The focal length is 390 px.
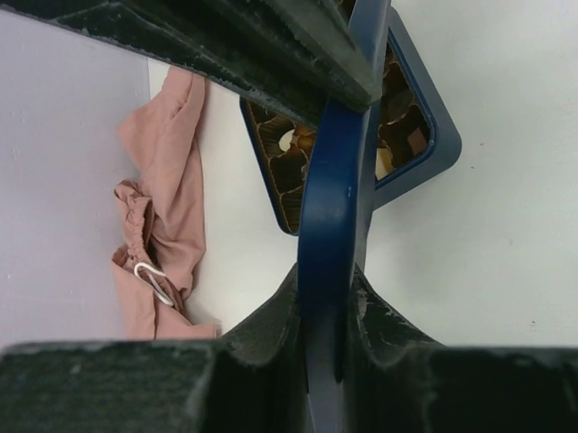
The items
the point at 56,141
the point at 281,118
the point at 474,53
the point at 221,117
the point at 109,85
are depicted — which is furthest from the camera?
the point at 109,85

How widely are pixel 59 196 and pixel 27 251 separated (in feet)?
0.294

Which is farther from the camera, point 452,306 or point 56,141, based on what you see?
point 56,141

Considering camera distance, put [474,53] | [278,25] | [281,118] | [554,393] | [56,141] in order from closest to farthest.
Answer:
1. [554,393]
2. [278,25]
3. [474,53]
4. [281,118]
5. [56,141]

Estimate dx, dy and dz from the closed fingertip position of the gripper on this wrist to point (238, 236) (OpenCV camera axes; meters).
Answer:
(-0.080, 0.008, 0.384)

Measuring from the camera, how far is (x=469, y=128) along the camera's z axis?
1.048 feet

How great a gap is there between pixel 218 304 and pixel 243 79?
504 millimetres

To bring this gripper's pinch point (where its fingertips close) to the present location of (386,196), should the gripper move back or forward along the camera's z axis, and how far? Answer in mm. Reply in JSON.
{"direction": "forward", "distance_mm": 198}

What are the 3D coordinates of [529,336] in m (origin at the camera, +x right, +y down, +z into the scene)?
(0.188, 0.094, 0.284)

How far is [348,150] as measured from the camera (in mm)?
89

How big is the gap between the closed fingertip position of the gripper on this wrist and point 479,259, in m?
0.220

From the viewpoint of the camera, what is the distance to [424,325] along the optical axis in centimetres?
34.6

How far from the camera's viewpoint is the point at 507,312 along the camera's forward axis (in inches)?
11.65

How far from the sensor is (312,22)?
8.0 cm

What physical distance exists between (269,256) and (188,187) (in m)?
0.182

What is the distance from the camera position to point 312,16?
0.080 metres

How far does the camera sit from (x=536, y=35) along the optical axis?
282 millimetres

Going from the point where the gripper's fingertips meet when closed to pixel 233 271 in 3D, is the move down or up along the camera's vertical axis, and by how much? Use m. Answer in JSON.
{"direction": "down", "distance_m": 0.056}

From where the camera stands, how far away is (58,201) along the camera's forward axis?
0.617 meters

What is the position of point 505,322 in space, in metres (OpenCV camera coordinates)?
(0.175, 0.086, 0.297)

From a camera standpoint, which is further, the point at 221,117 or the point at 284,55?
the point at 221,117

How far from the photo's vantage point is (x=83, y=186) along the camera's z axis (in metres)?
0.644

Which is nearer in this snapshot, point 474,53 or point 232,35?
point 232,35

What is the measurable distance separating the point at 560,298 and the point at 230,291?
1.293 ft

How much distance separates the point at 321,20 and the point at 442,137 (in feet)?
0.776

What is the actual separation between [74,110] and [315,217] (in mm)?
686

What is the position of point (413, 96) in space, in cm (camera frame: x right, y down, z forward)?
(10.1, -9.7, 30.7)
